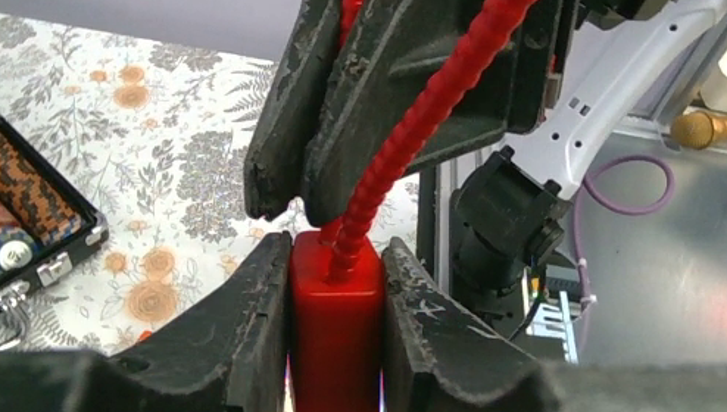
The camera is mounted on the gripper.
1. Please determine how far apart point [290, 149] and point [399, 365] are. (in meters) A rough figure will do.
0.05 meters
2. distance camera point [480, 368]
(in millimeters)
76 millimeters
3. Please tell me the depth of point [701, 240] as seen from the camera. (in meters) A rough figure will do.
0.72 meters
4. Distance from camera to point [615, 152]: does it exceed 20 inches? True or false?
True
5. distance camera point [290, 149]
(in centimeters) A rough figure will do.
12 centimeters
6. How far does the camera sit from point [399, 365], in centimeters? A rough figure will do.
9 centimeters
